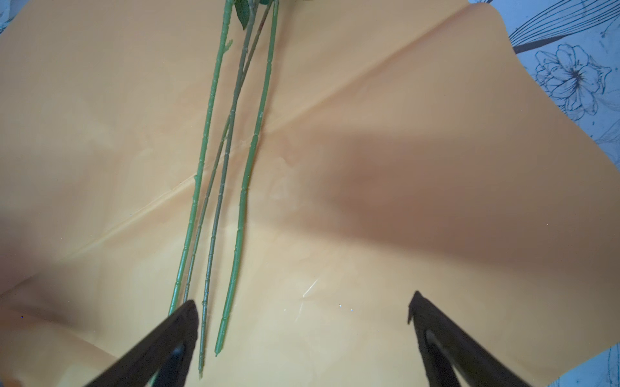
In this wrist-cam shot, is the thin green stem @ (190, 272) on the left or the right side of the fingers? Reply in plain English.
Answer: With the gripper as reference, the thin green stem @ (190, 272) sits to the left.
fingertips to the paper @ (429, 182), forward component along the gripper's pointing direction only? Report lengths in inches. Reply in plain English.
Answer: The forward distance from the fingertips along the tool axis to the paper @ (429, 182) is 4.3 inches.
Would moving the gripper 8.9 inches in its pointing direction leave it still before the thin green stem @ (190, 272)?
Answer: no
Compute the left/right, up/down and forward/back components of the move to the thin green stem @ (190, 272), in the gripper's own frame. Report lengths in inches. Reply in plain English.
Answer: In the gripper's own frame, the offset from the fingertips to the thin green stem @ (190, 272) is 4.2 inches to the left, 2.8 inches down and 3.6 inches forward.
